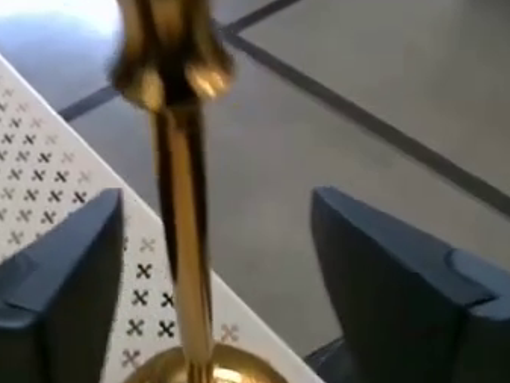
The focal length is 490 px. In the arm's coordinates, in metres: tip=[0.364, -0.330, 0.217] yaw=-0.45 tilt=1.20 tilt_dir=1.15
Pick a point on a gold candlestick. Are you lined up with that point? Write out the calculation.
Gold candlestick: at (173, 120)
Spot straight below the gripper: (229, 353)
Offset right in the picture: about -0.009 m
Offset up in the picture: about -0.021 m, ignoring height (the point only appears above the landing spot because of the viewpoint)
Picture right, in the arm's axes = (cos(yaw), sin(yaw)) = (cos(-0.45), sin(-0.45)) = (0.900, -0.435)
Picture up, in the arm's axes = (-sin(yaw), cos(yaw)) = (0.435, 0.900)
Move = offset right * picture right + offset up * picture up = -0.009 * (0.900, -0.435) + (-0.021) * (0.435, 0.900) = (-0.017, -0.015) m
Goal = tip + move = (0.364, -0.330) + (-0.017, -0.015) = (0.347, -0.345) m
Distance to move = sqrt((-0.017)^2 + (-0.015)^2) = 0.023 m
Lined up (within 0.02 m)? 0.023 >= 0.02, so no
